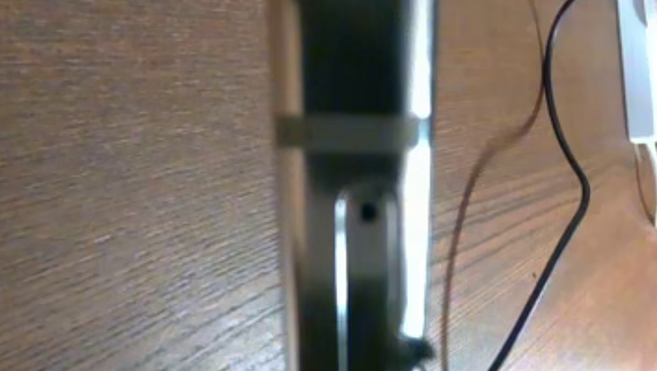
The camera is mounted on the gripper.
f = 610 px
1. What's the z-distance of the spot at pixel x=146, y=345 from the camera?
About 171 millimeters.
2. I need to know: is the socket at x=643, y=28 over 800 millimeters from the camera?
Nope.
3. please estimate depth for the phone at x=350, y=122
About 57 millimeters.
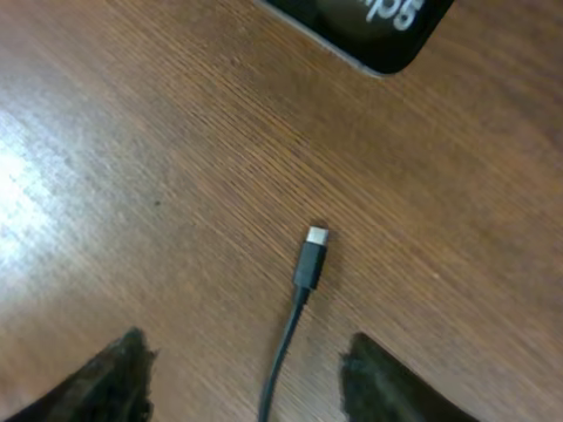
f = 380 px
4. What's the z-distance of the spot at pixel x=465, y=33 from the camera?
About 153 millimeters.
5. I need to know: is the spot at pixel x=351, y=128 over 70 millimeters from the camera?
Yep.
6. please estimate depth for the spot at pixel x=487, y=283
About 153 millimeters.
